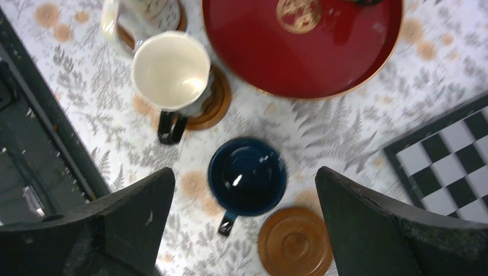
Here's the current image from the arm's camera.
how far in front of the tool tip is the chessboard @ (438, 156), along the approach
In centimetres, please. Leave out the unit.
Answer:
12.6
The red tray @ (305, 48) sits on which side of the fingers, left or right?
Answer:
right
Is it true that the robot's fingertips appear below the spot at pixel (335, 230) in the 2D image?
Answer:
no
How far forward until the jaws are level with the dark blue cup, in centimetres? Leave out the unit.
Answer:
9.2
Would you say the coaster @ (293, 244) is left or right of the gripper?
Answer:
right
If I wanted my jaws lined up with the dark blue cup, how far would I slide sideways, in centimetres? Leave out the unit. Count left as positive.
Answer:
-0.1
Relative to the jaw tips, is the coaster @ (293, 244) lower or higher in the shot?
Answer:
lower
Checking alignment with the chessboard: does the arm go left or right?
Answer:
right
